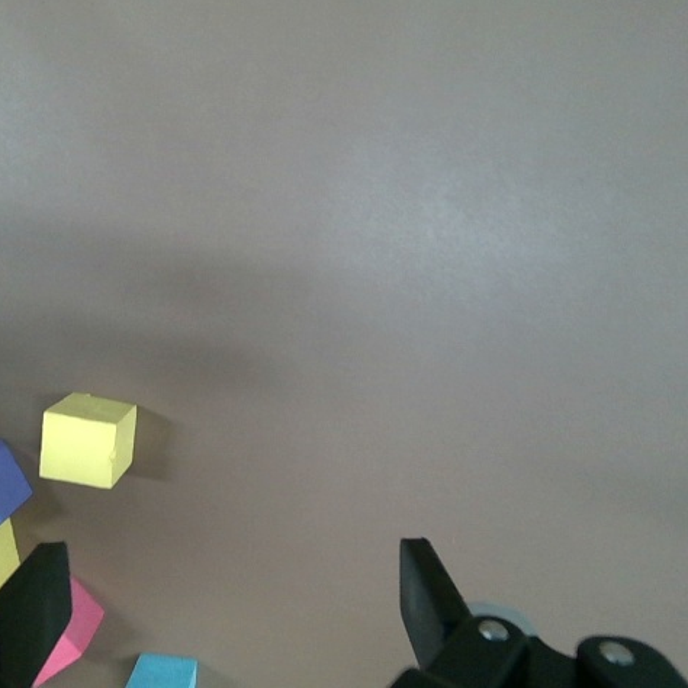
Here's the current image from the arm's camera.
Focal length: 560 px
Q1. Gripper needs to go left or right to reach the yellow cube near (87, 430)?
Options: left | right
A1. left

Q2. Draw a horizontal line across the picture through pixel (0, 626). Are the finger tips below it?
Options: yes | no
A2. no

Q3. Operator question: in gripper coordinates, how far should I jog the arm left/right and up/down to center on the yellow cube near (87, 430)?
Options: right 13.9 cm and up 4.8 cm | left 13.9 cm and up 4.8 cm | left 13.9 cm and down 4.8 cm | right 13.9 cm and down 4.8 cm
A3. left 13.9 cm and down 4.8 cm

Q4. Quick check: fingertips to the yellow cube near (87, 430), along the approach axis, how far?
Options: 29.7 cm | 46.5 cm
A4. 29.7 cm

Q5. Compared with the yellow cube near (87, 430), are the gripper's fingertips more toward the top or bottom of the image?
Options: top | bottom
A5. bottom

